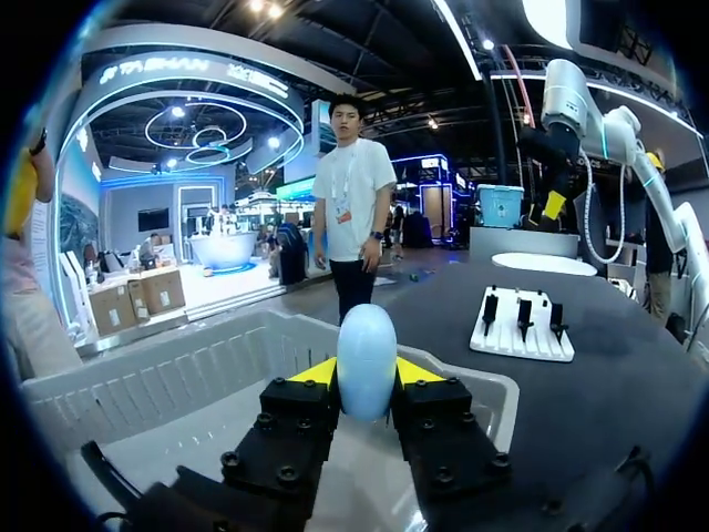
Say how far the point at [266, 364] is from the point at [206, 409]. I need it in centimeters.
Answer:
8.6 cm
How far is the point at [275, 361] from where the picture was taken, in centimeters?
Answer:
22.0 cm
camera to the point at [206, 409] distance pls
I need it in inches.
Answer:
6.0 in
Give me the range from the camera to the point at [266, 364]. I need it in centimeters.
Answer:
22.1 cm
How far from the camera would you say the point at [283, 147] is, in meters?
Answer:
4.359 m
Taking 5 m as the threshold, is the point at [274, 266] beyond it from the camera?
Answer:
no
